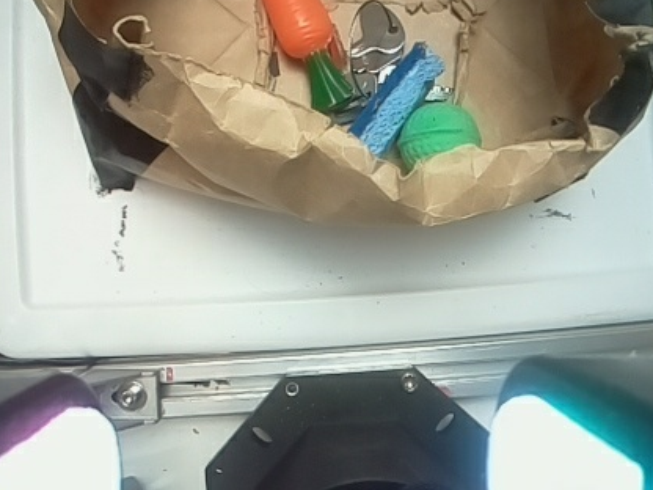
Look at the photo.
What's the distance to the green ball at pixel (x=438, y=131) from the camera position?

In this image, the depth of the green ball at pixel (x=438, y=131) is roughly 248 mm.

What's the z-distance of the blue sponge at pixel (x=399, y=98) from the camera?

The camera is separated from the blue sponge at pixel (x=399, y=98) by 254 mm.

The white lid at pixel (x=328, y=270) closer than 100 mm to the lens? True or false?

False.

Please tell me the depth of the spot at pixel (x=124, y=327) as seen from the camera.

The camera depth at the spot at pixel (x=124, y=327) is 294 mm.

how far away is the spot at pixel (x=182, y=307) from the white lid at pixel (x=328, y=270)

A straight line from the white lid at pixel (x=328, y=270) to the spot at pixel (x=182, y=307) would be 87 mm long.

How far into the scene is the spot at pixel (x=35, y=355), counting from the camera?

The spot at pixel (x=35, y=355) sits 292 mm from the camera.

